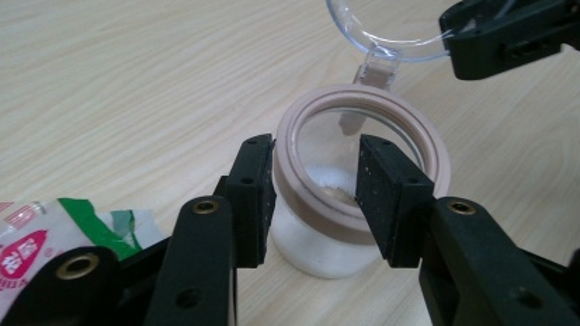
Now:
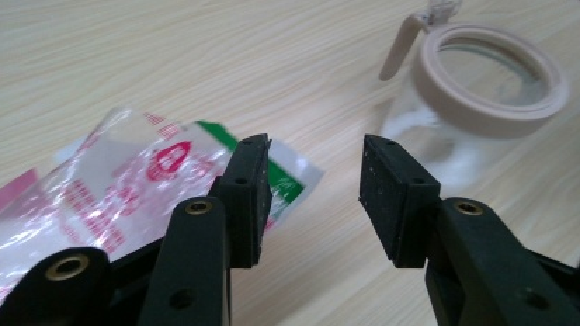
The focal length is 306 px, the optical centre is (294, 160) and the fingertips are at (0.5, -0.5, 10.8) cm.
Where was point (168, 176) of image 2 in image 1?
[12, 283]
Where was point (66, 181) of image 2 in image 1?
out of view
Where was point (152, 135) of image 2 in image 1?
out of view
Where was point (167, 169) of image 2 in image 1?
[13, 273]
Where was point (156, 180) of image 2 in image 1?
out of view
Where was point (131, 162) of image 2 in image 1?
out of view
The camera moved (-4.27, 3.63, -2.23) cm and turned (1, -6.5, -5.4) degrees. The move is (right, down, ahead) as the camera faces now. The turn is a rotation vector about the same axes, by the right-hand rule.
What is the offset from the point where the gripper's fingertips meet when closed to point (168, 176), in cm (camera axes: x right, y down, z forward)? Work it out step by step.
In image 1: (12, 283)
Lens distortion: small
Without the rotation = (12, 283) rotated by (-1, 6.5, 5.4) degrees = (60, 254)
Parallax in x = 60 − 168 = -108 px
Pixels from centre = 60 − 294 = -234 px
Depth = (focal length × move right − pixels from centre × move ahead) / parallax = (306 × (-4.27) − (-234) × (-2.23)) / (-108) = (-1306.62 − 521.82) / (-108) = -1828.44 / (-108) = 16.9 cm
Right of the camera = (x − centre x) × depth / focal length = (168 − 294) × 16.9 / 306 = -7.0 cm
Down from the camera = (y − centre y) × depth / focal length = (176 − 160) × 16.9 / 306 = 0.9 cm
From the fingertips = (right, down, depth) − fingertips = (-7.0, 0.9, 16.9) − (0.5, -0.5, 10.8) = (-7.5, 1.4, 6.1) cm
Between the fingers? no
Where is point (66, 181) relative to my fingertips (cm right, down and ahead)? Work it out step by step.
In image 1: out of view, so can't triangulate
Estimated depth ≈ 16.0 cm
Right of the camera ≈ -12.1 cm
Down from the camera ≈ 1.1 cm
From the fingertips = (right, down, depth) − fingertips = (-12.1, 1.1, 16.0) − (0.5, -0.5, 10.8) = (-12.6, 1.6, 5.2) cm
Between the fingers? no
